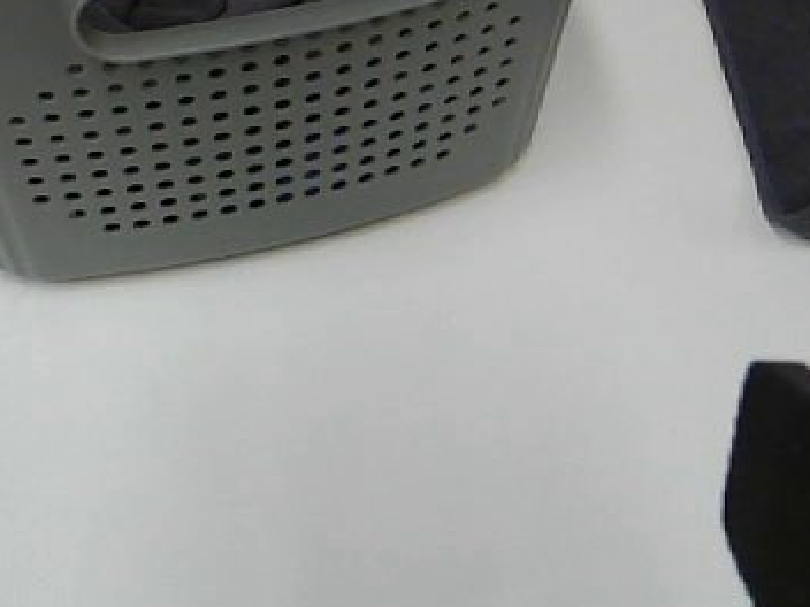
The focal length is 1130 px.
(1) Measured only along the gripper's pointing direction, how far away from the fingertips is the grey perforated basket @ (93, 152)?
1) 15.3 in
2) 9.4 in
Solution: 2
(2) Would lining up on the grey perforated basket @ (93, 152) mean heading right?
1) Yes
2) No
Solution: 2
